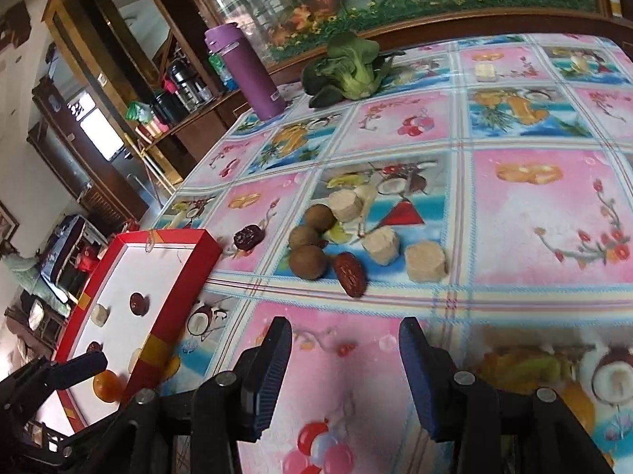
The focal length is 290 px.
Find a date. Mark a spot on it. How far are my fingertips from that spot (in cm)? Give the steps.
Where the fingertips would meet: at (347, 327), depth ≈ 12.9 cm
Date: at (350, 273), depth ≈ 16.9 cm
Ahead = object depth - fingertip depth = 16.9 - 12.9 = 4.0 cm
Right of the fingertips ≈ 0.2 cm
Down from the fingertips ≈ -2.2 cm
Straight-line distance = sqrt(ahead^2 + right^2 + down^2) = sqrt(4.0^2 + 0.2^2 + (-2.2)^2) = 4.6 cm
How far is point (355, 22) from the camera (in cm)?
97.7
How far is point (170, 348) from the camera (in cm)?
20.4
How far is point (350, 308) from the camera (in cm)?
16.9
